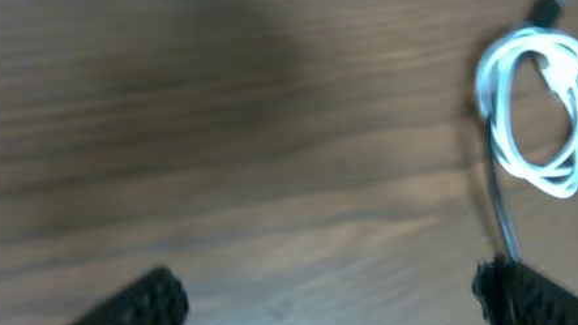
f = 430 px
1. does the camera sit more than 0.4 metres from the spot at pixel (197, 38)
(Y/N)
N
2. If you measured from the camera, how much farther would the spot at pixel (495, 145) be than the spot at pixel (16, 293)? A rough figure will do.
0.05 metres
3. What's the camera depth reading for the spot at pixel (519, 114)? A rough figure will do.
0.22 metres
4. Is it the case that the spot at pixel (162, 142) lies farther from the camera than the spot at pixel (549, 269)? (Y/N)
N
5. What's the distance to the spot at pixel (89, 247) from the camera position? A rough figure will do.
0.17 metres
